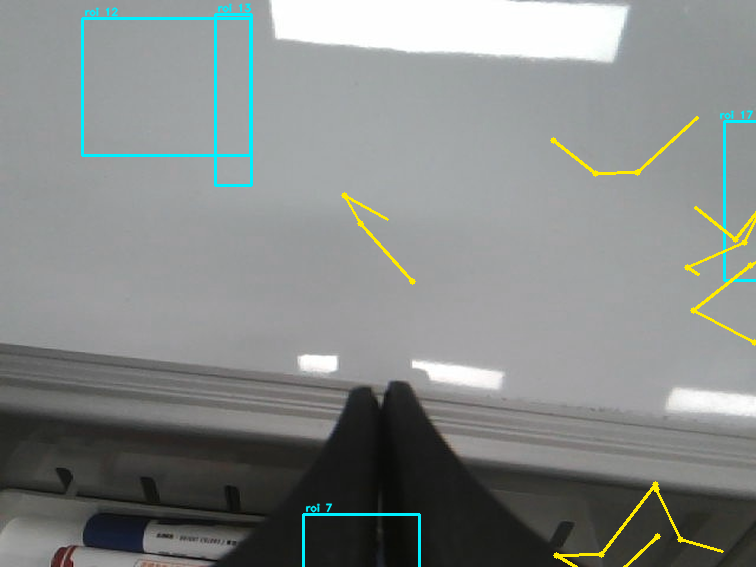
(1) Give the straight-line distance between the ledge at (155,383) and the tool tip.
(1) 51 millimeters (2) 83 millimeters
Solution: (2) 83 millimeters
